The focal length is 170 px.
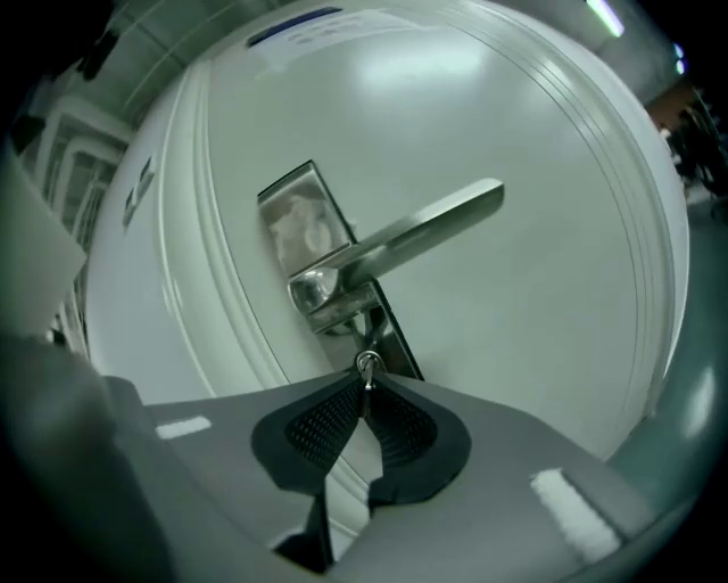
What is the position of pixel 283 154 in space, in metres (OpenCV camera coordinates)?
(-0.086, -0.142, 0.143)

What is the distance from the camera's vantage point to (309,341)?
0.149 metres

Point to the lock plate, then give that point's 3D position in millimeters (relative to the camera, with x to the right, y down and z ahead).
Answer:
(298, 216), at (-60, -65, 141)

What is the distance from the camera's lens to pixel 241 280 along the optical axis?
0.152 m

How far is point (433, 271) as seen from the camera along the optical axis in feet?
0.448

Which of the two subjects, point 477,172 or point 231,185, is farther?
point 231,185

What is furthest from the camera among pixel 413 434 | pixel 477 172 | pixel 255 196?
pixel 255 196

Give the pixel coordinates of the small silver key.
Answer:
(367, 366)

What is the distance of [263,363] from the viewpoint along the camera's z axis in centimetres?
15.1

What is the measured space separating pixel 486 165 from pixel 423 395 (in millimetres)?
195

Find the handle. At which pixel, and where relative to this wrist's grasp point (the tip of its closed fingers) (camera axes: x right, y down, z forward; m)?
[427, 231], offset (0.036, -0.080, -0.029)

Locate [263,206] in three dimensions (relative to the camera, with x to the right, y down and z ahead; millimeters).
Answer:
(-101, -81, 145)

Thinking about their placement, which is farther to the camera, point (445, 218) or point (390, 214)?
point (390, 214)

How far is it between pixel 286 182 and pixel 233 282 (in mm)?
113

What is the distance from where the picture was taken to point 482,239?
12.9 cm

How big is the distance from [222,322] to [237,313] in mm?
20

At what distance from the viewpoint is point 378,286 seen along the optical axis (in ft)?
0.455

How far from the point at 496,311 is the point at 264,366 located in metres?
0.228

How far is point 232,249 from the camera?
15.2cm

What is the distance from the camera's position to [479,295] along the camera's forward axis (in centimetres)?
13.3
